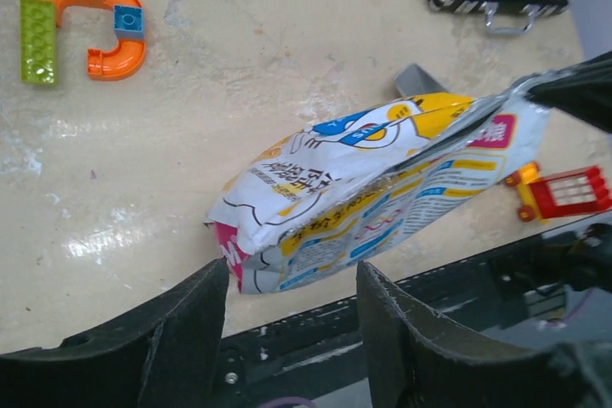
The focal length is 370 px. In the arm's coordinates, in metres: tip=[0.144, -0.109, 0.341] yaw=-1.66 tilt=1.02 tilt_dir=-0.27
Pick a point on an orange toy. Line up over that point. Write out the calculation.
Orange toy: pixel (111, 65)
Going straight down, the gripper lands at: (228, 263)
Gap right in the picture ~ -0.151 m
Gap up in the picture ~ 0.236 m
Picture right, in the arm's axes = (cos(yaw), sin(yaw)) = (cos(-1.66), sin(-1.66)) = (-0.089, -0.996)
Picture up, in the arm's axes = (-sin(yaw), cos(yaw)) = (0.996, -0.089)
Move = gap right * picture right + gap up * picture up = -0.151 * (-0.089, -0.996) + 0.236 * (0.996, -0.089) = (0.248, 0.129) m
New position = tip + move = (0.144, -0.109) + (0.248, 0.129) = (0.392, 0.020) m
Distance to move = sqrt(0.248**2 + 0.129**2) = 0.280 m
Lined up before the move (within 0.02 m)? 0.280 >= 0.02, so no
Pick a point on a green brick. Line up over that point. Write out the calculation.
Green brick: pixel (44, 72)
Going straight down, the gripper lands at: (228, 263)
Gap right in the picture ~ -0.217 m
Gap up in the picture ~ 0.212 m
Picture right, in the arm's axes = (cos(yaw), sin(yaw)) = (cos(-1.66), sin(-1.66)) = (-0.089, -0.996)
Picture up, in the arm's axes = (-sin(yaw), cos(yaw)) = (0.996, -0.089)
Move = gap right * picture right + gap up * picture up = -0.217 * (-0.089, -0.996) + 0.212 * (0.996, -0.089) = (0.230, 0.197) m
New position = tip + move = (0.144, -0.109) + (0.230, 0.197) = (0.374, 0.088) m
Distance to move = sqrt(0.230**2 + 0.197**2) = 0.303 m
Lined up before the move (within 0.02 m)? 0.303 >= 0.02, so no
